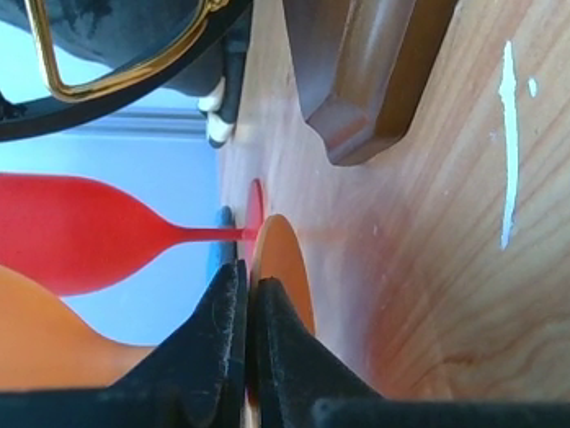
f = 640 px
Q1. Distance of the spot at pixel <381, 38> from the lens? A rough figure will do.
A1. 136 mm

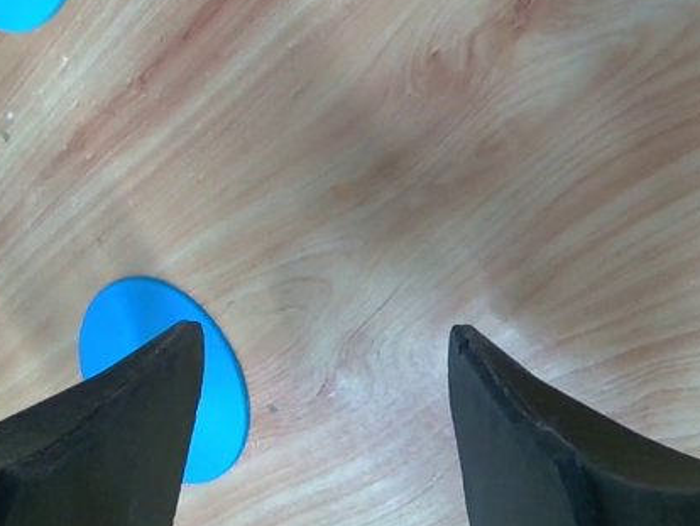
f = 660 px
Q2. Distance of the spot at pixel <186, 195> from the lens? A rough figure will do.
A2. 197 mm

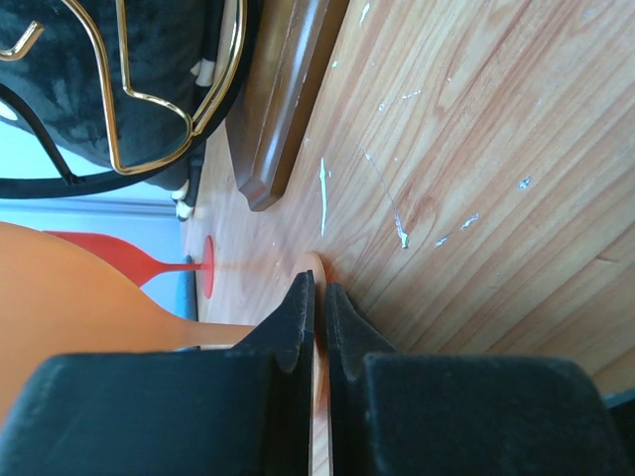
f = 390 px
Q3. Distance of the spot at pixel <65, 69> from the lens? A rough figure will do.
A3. 382 mm

